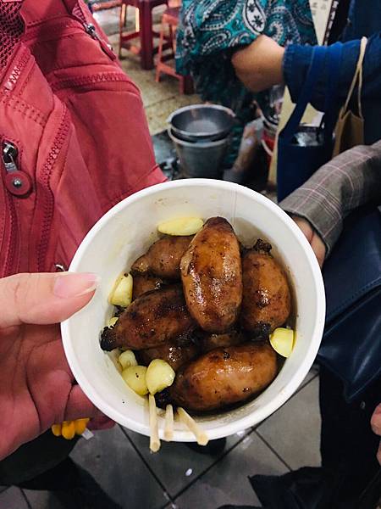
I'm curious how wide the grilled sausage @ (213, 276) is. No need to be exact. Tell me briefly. Probably around 3 cm.
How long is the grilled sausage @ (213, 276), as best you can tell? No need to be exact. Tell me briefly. Approximately 5 cm.
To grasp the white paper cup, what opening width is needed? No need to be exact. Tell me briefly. 11 cm wide.
